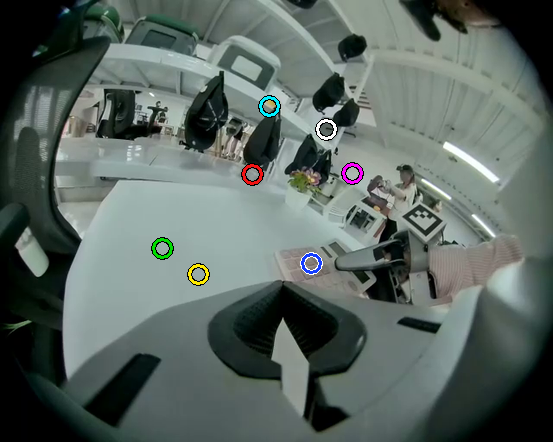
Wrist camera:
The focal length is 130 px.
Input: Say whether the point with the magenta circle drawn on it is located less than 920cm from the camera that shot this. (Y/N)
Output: Y
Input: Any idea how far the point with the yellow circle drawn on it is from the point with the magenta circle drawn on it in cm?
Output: about 457.2cm
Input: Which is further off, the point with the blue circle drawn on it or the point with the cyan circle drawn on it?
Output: the point with the cyan circle drawn on it
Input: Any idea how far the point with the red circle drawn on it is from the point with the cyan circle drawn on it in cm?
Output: about 46.9cm
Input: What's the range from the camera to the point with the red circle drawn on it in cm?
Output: about 86.6cm
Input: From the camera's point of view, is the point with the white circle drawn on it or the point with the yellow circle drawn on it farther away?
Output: the point with the white circle drawn on it
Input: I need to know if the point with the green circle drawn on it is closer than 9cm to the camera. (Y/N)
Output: N
